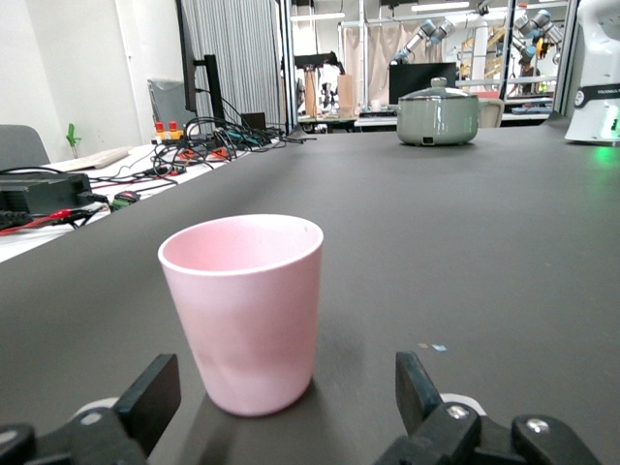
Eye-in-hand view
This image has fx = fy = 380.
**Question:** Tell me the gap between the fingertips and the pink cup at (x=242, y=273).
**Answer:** ~5.6 cm

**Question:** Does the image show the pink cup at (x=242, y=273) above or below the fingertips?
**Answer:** above

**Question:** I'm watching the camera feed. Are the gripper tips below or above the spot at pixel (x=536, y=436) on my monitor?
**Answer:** above

